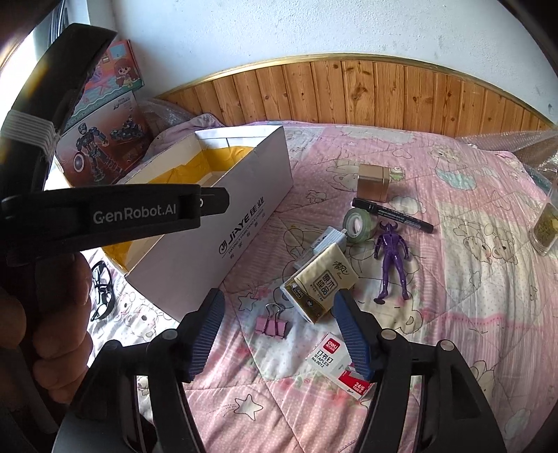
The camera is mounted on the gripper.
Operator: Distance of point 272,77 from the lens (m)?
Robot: 0.546 m
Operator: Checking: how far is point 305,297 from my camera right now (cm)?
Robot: 20.6 cm
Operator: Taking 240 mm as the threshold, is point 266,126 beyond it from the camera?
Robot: yep
